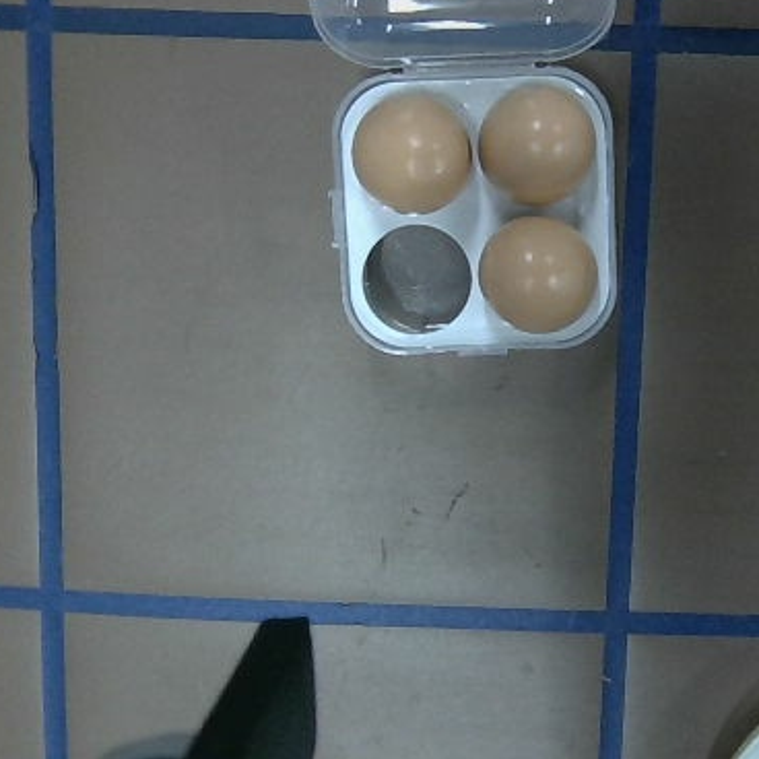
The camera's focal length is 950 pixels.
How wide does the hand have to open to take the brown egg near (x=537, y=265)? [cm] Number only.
4.1
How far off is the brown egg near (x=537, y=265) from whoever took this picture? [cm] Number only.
32.7
